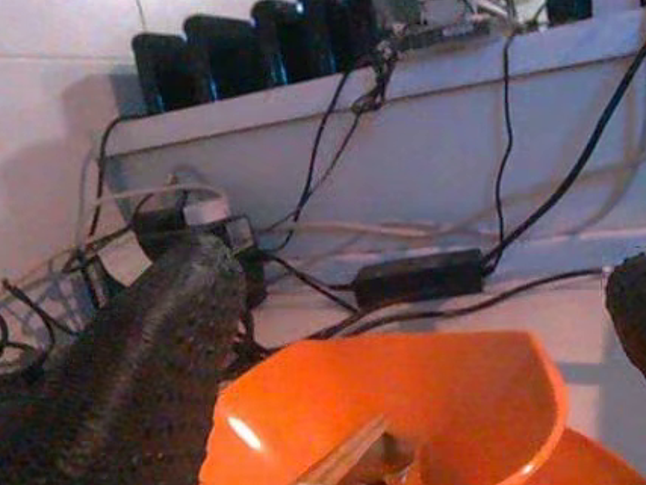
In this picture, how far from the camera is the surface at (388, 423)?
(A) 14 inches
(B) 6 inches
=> (A) 14 inches
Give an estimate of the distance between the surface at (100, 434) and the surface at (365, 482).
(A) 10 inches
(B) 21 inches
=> (A) 10 inches
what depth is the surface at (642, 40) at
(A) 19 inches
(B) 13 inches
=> (A) 19 inches
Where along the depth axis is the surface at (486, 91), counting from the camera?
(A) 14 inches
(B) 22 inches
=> (B) 22 inches
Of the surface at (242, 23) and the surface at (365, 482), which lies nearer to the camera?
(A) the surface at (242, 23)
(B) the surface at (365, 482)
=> (B) the surface at (365, 482)
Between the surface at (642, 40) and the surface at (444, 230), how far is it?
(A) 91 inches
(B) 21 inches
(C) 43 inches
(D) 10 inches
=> (D) 10 inches
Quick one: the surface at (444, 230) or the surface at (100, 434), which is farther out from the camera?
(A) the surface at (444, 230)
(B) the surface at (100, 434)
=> (A) the surface at (444, 230)
